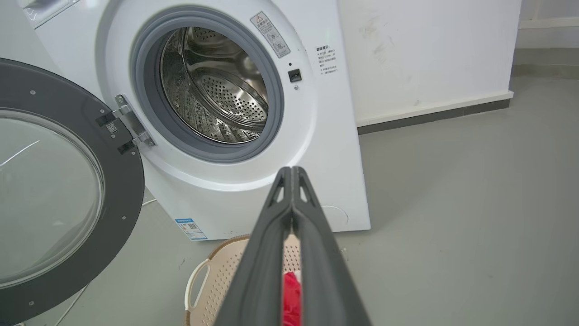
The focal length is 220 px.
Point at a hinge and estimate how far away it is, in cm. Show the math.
Location: (123, 112)
Opposite edges: (115, 100), (142, 142)
Span in pixels = sqrt((142 - 115)^2 + (142 - 100)^2) = 50 px
Actual span: about 11.4 cm
Distance from the camera = focal length * actual span / span in pixels = 220 * 11.4 / 50 = 50.2 cm
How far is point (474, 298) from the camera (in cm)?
45.9
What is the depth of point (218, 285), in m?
0.563
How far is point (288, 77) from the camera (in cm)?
44.1
